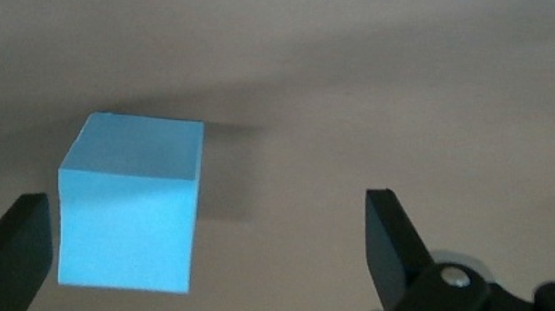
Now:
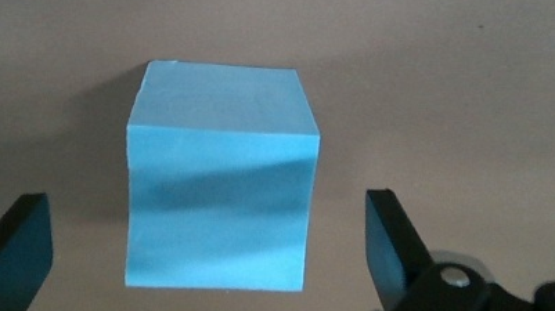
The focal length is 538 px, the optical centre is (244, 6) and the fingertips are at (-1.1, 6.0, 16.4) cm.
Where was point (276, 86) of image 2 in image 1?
[180, 136]
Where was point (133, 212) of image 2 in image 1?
[63, 232]
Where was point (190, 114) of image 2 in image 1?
[106, 159]
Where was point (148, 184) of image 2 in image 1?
[74, 212]
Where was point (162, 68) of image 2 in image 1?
[99, 119]
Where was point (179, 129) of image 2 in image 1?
[94, 171]
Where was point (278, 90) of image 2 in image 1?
[180, 140]
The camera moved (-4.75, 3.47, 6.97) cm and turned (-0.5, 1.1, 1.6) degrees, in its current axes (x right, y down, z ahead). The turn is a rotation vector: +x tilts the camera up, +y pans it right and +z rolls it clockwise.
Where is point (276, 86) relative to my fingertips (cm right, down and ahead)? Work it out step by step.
Match in image 1: (180, 136)
Lens distortion: small
Without the rotation = (180, 136) rotated by (0.5, -1.1, -1.6) degrees = (173, 133)
Shift in x = 173 − 276 = -103 px
Pixels from centre = 173 − 244 = -71 px
Depth = (focal length × move right − pixels from centre × move ahead) ÷ shift = (538 × (-4.75) − (-71) × 6.97) ÷ (-103) = (-2555.5 − (-494.87)) ÷ (-103) = -2060.63 ÷ (-103) = 20.0 cm
Right of the camera = (x − centre x) × depth ÷ focal length = (276 − 244) × 20.0 ÷ 538 = 1.2 cm
Down from the camera = (y − centre y) × depth ÷ focal length = (86 − 6) × 20.0 ÷ 538 = 3.0 cm
From the fingertips = (right, down, depth) − fingertips = (1.2, 3.0, 20.0) − (-1.1, 6.0, 16.4) = (2.3, -3.0, 3.6) cm
Would closing now pinch that exact spot? no
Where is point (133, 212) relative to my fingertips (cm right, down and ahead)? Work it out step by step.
Match in image 1: (63, 232)
Lens distortion: small
Without the rotation = (63, 232) rotated by (0.5, -1.1, -1.6) degrees = (58, 233)
Shift in x = 58 − 133 = -75 px
Pixels from centre = 58 − 244 = -186 px
Depth = (focal length × move right − pixels from centre × move ahead) ÷ shift = (538 × (-4.75) − (-186) × 6.97) ÷ (-75) = (-2555.5 − (-1296.42)) ÷ (-75) = -1259.08 ÷ (-75) = 16.8 cm
Right of the camera = (x − centre x) × depth ÷ focal length = (133 − 244) × 16.8 ÷ 538 = -3.5 cm
Down from the camera = (y − centre y) × depth ÷ focal length = (212 − 6) × 16.8 ÷ 538 = 6.4 cm
From the fingertips = (right, down, depth) − fingertips = (-3.5, 6.4, 16.8) − (-1.1, 6.0, 16.4) = (-2.4, 0.4, 0.4) cm
Would closing now pinch that exact spot? maybe
